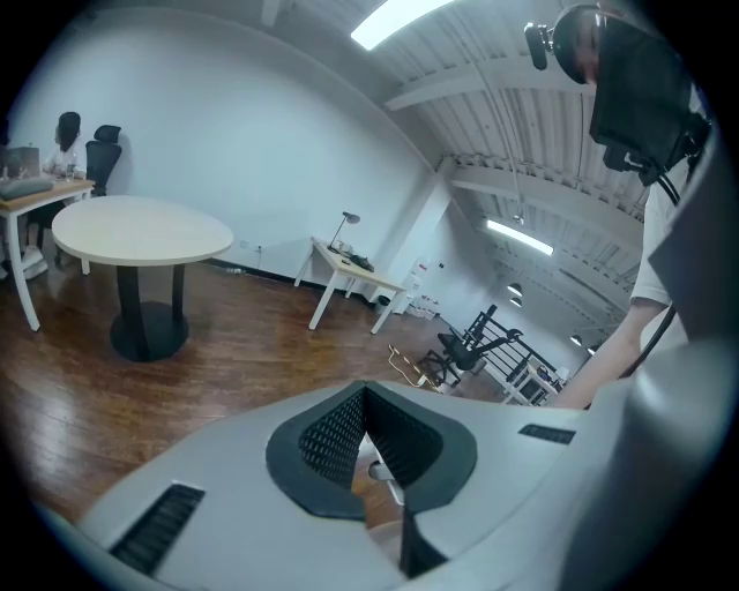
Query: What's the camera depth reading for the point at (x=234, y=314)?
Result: Around 1.33 metres
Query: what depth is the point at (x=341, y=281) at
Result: Around 2.85 metres
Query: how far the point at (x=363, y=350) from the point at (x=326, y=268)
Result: Around 1.34 metres
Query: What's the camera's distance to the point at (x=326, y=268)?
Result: Around 2.58 metres
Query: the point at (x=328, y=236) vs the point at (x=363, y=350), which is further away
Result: The point at (x=328, y=236)
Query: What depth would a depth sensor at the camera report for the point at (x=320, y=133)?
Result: Around 1.57 metres
